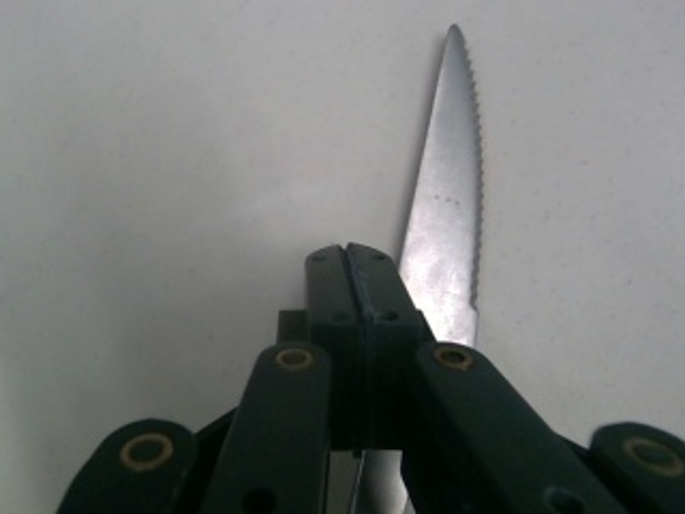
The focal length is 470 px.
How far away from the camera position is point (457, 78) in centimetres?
12.1

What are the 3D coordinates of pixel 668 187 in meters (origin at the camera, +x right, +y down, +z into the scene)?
(0.077, -0.016, 0.117)

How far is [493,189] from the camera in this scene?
0.116 m

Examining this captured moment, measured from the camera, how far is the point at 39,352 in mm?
105

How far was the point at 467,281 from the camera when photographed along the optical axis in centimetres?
11.1

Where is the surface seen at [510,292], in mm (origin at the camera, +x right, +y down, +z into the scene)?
(38, 8, 111)

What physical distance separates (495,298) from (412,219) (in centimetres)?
2.6

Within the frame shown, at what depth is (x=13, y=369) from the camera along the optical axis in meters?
0.104

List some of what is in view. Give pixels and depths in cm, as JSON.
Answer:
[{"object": "knife", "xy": [442, 202], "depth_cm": 11.4}]

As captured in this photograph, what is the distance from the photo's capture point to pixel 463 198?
0.377ft

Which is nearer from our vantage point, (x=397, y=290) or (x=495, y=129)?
(x=397, y=290)

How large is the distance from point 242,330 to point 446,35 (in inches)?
3.62

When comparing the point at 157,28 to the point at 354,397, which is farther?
the point at 157,28

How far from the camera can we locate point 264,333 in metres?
0.107

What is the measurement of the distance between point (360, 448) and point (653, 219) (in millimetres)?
89

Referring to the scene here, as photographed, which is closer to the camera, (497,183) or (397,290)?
(397,290)

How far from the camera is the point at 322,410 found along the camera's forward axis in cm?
6.0

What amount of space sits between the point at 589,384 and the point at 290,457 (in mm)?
81
